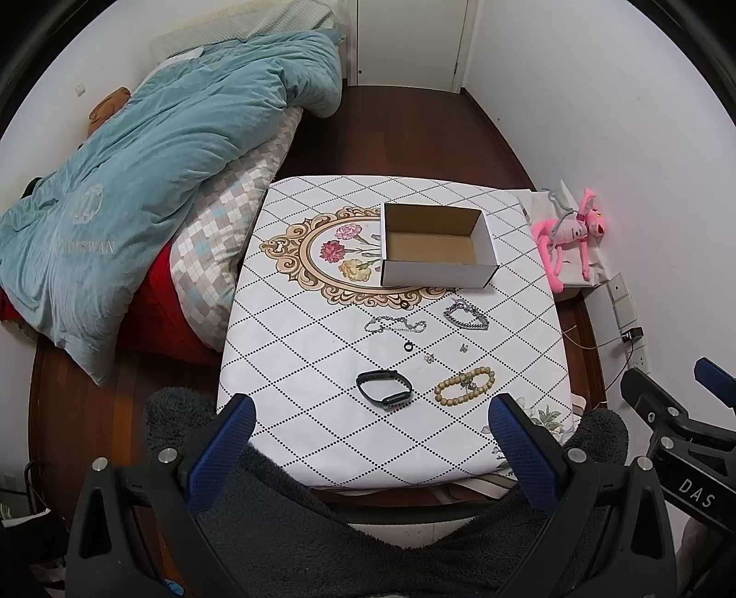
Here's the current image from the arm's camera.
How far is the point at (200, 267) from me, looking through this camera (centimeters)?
42.9 cm.
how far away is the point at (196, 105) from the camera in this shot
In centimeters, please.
44.0 cm.
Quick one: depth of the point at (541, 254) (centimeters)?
77.5 cm.
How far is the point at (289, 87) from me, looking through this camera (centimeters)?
60.8 cm.
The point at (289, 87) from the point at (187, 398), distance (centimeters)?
83.5 cm.
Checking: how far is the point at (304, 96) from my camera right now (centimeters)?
71.7 cm.
